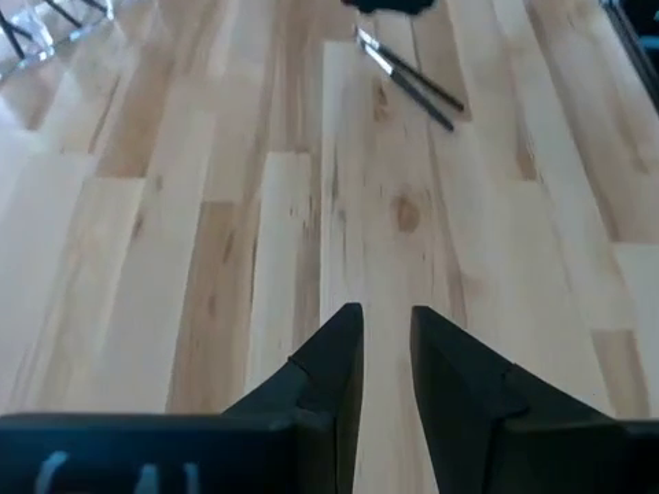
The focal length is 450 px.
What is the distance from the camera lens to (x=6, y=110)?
0.374 m

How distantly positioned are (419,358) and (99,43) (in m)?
0.452

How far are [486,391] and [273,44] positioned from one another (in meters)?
0.431

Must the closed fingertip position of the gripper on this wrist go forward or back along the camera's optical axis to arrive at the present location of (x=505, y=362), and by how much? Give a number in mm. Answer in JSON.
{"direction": "back", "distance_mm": 34}

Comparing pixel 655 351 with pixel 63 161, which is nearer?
pixel 655 351

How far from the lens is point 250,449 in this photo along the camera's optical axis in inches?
1.38

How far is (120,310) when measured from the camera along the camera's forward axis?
0.290m

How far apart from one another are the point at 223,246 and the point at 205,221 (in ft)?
0.084

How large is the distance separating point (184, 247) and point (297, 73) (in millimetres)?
199

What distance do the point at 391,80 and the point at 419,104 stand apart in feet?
0.125

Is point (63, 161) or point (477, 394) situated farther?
point (63, 161)

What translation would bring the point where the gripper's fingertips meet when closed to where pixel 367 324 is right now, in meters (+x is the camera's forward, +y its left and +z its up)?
(0.181, -0.009, -0.031)

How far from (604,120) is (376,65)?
21.7 centimetres

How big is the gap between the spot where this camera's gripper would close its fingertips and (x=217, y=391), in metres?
0.189

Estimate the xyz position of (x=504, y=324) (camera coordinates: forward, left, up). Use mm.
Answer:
(291, -118, -52)

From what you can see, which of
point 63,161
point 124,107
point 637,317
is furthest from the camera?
point 124,107

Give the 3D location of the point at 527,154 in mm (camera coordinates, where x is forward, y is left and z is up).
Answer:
(370, -169, 79)

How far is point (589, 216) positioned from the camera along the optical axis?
1.111 feet

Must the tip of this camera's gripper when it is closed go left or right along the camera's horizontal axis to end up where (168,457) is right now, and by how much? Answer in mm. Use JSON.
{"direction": "left", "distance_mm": 29}

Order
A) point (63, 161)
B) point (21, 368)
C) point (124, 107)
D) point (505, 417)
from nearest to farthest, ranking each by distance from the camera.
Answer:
1. point (505, 417)
2. point (21, 368)
3. point (63, 161)
4. point (124, 107)

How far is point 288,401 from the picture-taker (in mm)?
61

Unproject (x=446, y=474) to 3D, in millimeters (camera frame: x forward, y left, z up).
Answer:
(78, -21, -41)

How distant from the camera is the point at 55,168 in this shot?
1.136ft

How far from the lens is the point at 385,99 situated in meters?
0.397

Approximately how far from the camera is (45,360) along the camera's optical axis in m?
0.273

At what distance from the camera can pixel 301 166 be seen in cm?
35.5

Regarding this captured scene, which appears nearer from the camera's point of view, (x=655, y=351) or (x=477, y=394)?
(x=477, y=394)
